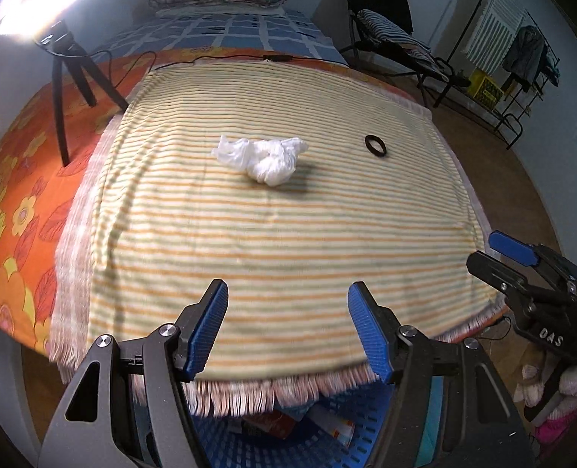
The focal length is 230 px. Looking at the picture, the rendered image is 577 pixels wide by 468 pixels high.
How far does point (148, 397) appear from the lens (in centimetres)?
4.4

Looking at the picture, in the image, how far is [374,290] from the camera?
8.48 inches

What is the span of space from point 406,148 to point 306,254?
0.914 ft

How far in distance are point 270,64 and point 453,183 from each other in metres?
0.405

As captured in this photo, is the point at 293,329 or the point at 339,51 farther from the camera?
the point at 339,51

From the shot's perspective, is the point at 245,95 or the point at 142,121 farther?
the point at 245,95

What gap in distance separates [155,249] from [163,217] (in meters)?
0.032

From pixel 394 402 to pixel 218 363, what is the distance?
14.8 centimetres

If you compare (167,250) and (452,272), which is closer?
(167,250)

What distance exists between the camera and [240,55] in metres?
0.387

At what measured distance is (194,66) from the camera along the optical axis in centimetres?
31.6

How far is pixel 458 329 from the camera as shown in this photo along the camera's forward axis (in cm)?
22.3

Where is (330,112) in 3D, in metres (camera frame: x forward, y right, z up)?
(0.327, 0.067, 0.191)

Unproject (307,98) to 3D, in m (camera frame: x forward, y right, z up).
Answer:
(0.331, 0.031, 0.221)

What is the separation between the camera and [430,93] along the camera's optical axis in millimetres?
1402

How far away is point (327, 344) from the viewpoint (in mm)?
183

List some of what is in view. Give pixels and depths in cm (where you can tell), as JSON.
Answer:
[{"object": "orange floral sheet", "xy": [17, 198]}, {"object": "striped yellow blanket", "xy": [270, 251], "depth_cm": 20.7}, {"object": "tripod", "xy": [81, 84]}, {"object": "black ring-shaped band", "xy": [375, 145]}, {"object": "blue basket", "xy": [285, 450]}, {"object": "crumpled white plastic bag", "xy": [262, 157], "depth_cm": 21.9}]

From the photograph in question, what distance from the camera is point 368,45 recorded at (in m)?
0.788
